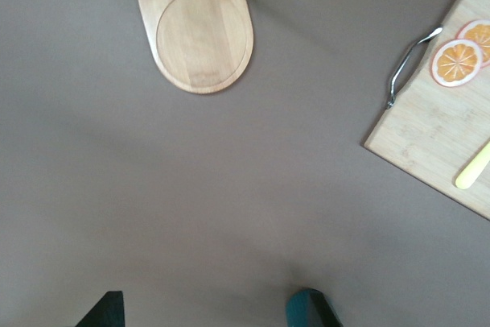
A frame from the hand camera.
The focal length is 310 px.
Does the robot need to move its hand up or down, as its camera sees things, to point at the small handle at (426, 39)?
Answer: Up.
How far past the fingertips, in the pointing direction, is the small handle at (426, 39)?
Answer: ~26.1 centimetres.
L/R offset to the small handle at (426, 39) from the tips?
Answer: 26.0 centimetres right.
